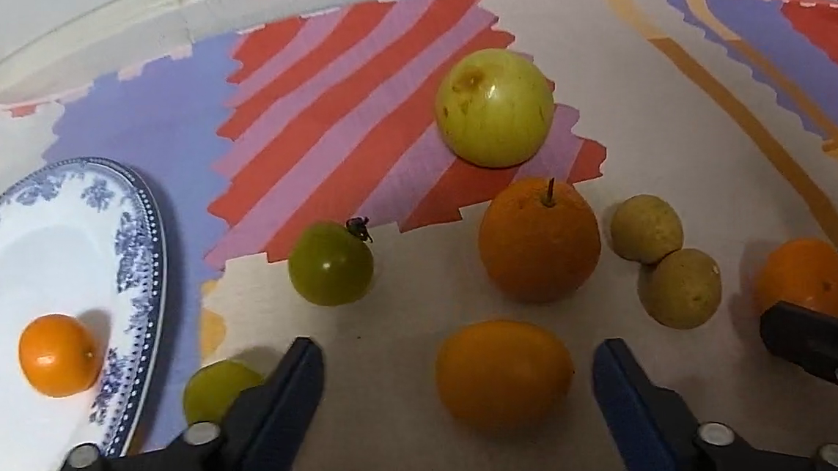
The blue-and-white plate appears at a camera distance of 160 mm.
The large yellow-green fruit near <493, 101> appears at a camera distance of 163 mm.
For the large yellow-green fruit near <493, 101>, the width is 46 mm.
